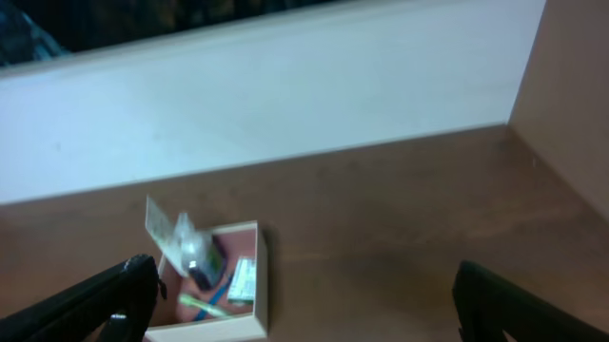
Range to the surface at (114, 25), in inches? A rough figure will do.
The surface at (114, 25) sits about 27 inches away.
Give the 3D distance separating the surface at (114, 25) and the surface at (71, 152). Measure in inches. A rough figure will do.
They're about 16 inches apart.
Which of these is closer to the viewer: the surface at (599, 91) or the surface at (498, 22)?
Pretty sure it's the surface at (599, 91).
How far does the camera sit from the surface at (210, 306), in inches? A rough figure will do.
It's roughly 24 inches from the lens.
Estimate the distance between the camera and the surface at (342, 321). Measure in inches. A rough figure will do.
I'd say 22 inches.
